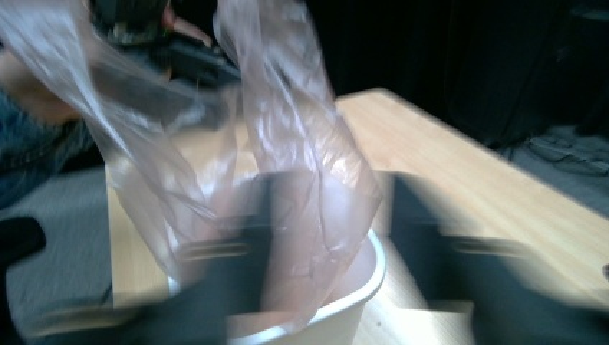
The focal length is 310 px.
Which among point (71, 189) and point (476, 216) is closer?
point (476, 216)

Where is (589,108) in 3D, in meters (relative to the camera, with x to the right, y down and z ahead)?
(1.662, -0.371, 1.805)

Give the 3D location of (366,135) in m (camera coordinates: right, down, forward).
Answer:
(0.119, -0.069, 0.590)

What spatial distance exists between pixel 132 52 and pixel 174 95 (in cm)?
5.4

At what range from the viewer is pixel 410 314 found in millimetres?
319

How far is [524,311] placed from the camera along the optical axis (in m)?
0.050

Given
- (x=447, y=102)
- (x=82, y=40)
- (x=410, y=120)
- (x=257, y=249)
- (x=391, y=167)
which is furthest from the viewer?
(x=447, y=102)

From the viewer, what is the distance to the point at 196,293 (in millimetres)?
56

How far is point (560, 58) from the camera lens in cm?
138.0

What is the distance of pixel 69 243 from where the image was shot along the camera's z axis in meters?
1.168

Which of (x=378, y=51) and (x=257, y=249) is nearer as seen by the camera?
(x=257, y=249)

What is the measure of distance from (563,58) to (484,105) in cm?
36.7

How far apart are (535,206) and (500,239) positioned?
0.099 m

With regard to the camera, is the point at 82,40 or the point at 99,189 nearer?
the point at 82,40

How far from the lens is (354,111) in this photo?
26.19 inches

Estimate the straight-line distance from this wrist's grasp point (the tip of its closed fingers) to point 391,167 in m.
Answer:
0.423

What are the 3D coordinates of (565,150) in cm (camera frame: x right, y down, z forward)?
(142.2, -12.0, 168.6)

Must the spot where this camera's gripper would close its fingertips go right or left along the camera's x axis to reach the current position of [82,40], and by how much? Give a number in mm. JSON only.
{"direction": "left", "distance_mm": 161}

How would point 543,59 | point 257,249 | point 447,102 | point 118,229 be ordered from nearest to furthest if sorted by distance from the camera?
point 257,249, point 118,229, point 543,59, point 447,102

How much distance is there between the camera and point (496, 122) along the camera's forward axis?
5.001 ft

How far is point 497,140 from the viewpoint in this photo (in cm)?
156.5

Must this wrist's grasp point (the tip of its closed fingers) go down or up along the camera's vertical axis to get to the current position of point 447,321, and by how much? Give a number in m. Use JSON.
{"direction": "down", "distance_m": 0.143}

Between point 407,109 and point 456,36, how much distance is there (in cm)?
96.5

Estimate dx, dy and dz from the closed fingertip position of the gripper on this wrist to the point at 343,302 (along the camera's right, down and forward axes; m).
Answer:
(0.012, 0.062, 0.051)

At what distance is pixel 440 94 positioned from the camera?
1546mm

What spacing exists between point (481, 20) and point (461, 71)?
0.218 metres

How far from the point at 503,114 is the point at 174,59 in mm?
1641
